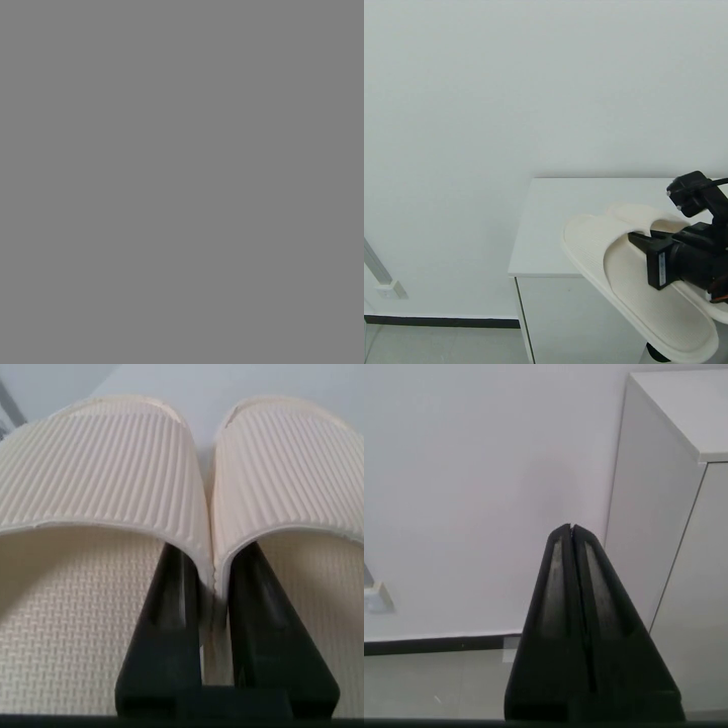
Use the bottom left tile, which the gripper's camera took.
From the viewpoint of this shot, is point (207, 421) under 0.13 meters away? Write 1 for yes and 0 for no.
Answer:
0
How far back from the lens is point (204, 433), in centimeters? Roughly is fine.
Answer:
28 centimeters from the camera.
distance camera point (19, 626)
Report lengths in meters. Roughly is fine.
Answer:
0.12 meters, roughly.
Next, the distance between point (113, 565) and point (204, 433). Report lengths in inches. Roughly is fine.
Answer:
Approximately 7 inches.
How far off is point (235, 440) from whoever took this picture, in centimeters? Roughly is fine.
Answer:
Somewhere near 14 centimeters.
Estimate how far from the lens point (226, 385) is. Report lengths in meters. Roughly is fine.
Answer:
0.30 meters.
